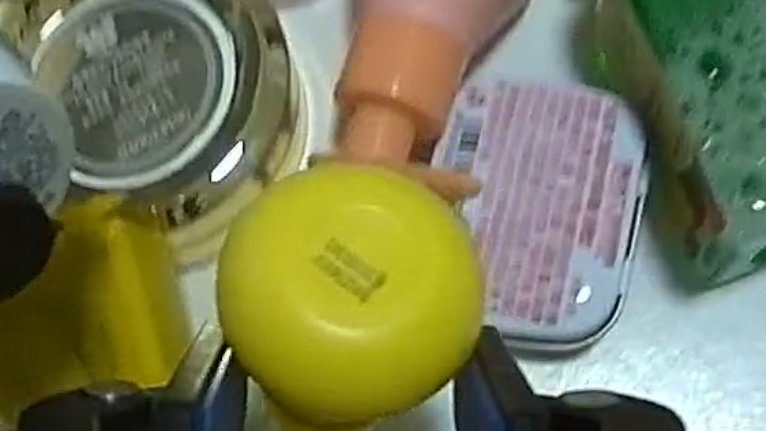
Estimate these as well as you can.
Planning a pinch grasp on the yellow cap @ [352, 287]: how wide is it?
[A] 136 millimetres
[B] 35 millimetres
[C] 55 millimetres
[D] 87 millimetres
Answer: B
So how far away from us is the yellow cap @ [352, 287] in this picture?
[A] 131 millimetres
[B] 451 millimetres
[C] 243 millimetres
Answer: A
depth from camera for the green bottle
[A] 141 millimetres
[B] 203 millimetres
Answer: B
